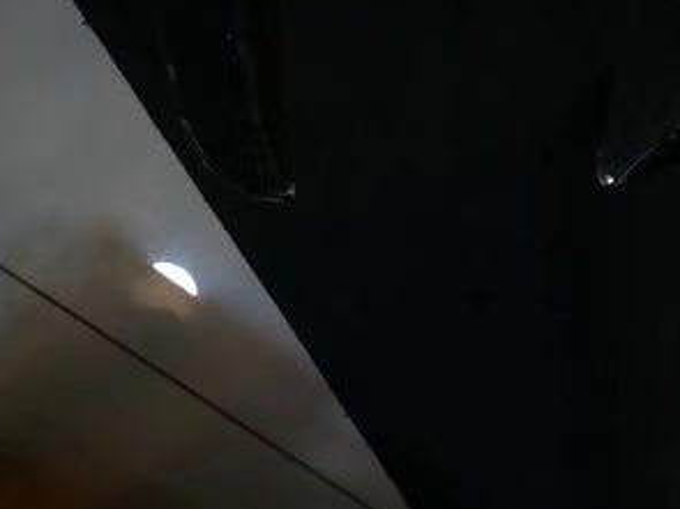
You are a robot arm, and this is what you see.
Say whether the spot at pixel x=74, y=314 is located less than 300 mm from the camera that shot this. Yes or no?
no

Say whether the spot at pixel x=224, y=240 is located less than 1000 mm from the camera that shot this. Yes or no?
yes

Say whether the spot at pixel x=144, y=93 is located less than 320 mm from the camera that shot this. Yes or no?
no

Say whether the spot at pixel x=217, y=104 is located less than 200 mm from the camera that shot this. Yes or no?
yes

